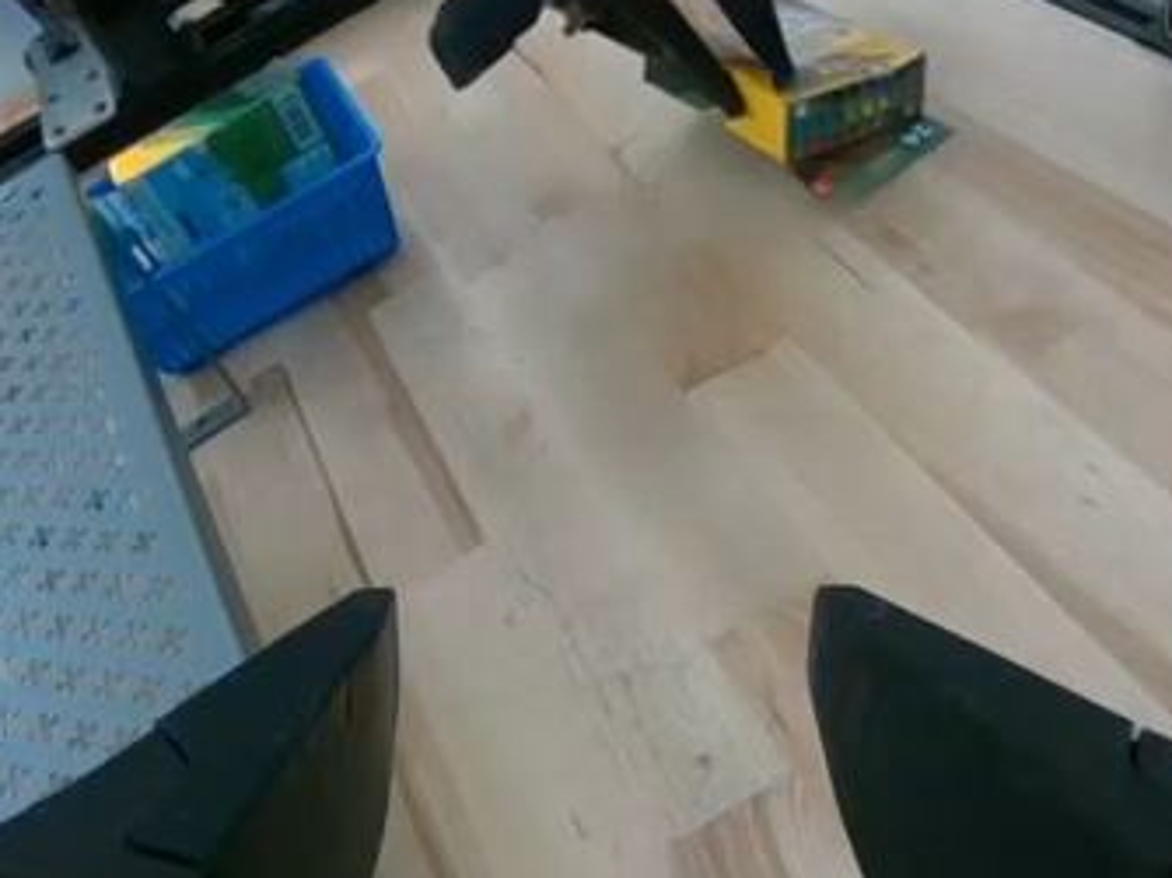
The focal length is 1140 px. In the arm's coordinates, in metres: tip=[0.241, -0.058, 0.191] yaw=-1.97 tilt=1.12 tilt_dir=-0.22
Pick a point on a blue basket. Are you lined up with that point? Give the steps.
Blue basket: at (281, 260)
Going straight down, the gripper lands: below the picture
Gap right in the picture: about -0.182 m
Gap up in the picture: about 0.332 m
Picture right, in the arm's axes = (cos(yaw), sin(yaw)) = (cos(-1.97), sin(-1.97)) = (-0.389, -0.921)
Picture up, in the arm's axes = (-sin(yaw), cos(yaw)) = (0.921, -0.389)
Move = gap right * picture right + gap up * picture up = -0.182 * (-0.389, -0.921) + 0.332 * (0.921, -0.389) = (0.377, 0.038) m
New position = tip + move = (0.241, -0.058) + (0.377, 0.038) = (0.618, -0.020) m
Distance to move = sqrt(0.377^2 + 0.038^2) = 0.379 m
Lined up (within 0.02 m)? 0.379 >= 0.02, so no
